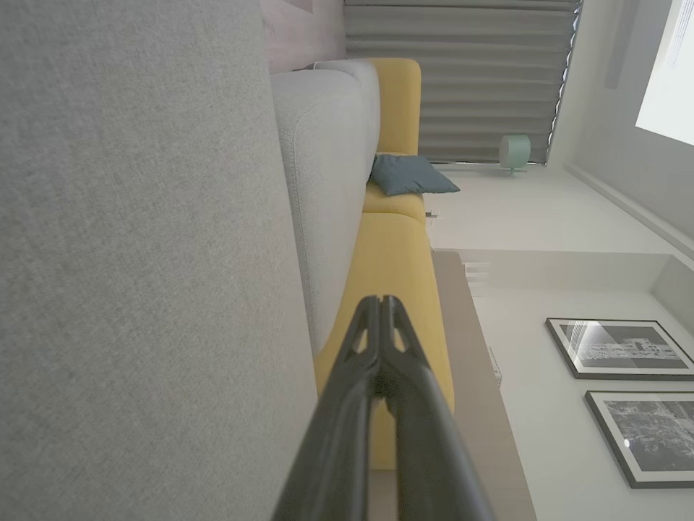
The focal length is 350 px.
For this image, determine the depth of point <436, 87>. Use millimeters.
Point <436, 87> appears at a camera distance of 3411 millimeters.
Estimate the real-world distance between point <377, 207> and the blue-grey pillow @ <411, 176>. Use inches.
Point <377, 207> and the blue-grey pillow @ <411, 176> sit about 12.8 inches from each other.
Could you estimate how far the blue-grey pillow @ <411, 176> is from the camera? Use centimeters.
From where the picture was taken, the blue-grey pillow @ <411, 176> is about 196.5 centimeters away.
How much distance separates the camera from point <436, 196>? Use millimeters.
From the viewpoint of this photo, point <436, 196> is 2881 millimeters away.
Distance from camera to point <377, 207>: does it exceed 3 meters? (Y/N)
N
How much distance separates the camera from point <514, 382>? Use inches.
Along the camera's viewing axis, point <514, 382> is 60.2 inches out.
